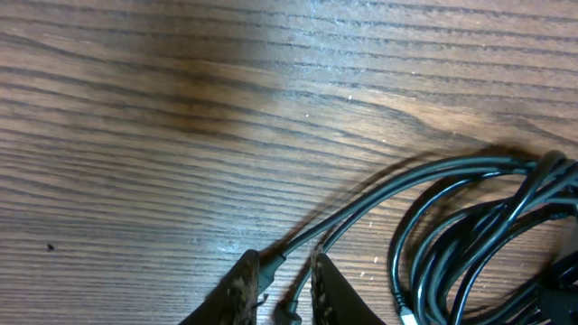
How far are you from the black plug at pixel (287, 311)? Measure from the fingertips.
A: 1.5 in B: 3.0 in
B
